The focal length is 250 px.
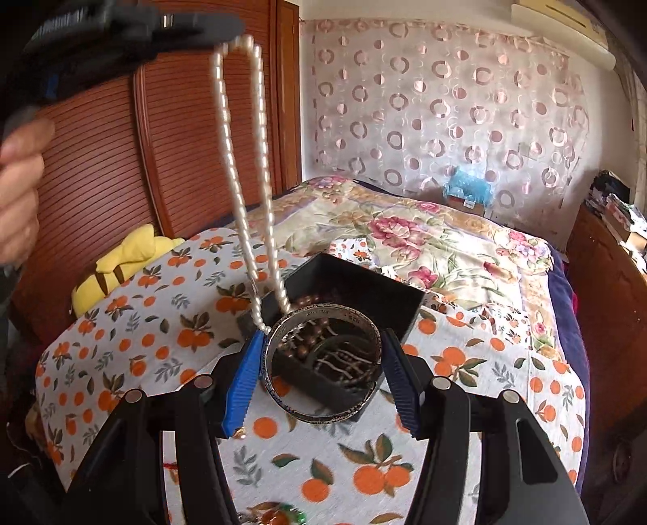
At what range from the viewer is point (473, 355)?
0.226 metres

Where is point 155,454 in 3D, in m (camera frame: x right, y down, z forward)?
(-0.050, 0.055, 0.046)

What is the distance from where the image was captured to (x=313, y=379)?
17.3 centimetres

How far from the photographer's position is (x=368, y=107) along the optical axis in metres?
1.647

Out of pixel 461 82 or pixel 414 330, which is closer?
pixel 414 330

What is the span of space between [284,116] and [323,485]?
1404 mm

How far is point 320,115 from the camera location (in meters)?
1.878

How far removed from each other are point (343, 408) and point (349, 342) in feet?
0.243

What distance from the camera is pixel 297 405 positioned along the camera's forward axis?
0.652 feet

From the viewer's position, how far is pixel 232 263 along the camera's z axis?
0.365 m

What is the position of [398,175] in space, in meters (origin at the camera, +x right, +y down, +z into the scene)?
(0.626, -0.793, 1.862)

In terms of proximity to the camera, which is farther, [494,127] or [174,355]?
[494,127]

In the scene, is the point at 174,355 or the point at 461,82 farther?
the point at 461,82

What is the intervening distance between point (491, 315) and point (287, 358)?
2.130 feet

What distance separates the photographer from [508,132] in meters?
1.186

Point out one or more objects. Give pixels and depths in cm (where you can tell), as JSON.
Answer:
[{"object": "yellow plush toy", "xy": [121, 258], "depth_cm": 50.9}, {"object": "black box", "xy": [364, 282], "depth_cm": 26.0}, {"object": "orange-print cloth", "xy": [364, 464], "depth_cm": 15.4}, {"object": "wide silver bangle", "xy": [282, 399]}, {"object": "floral quilt", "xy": [445, 242], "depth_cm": 94.9}, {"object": "necklace", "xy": [242, 161]}]

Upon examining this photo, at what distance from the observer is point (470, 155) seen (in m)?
1.477

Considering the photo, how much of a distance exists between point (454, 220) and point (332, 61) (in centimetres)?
165.6
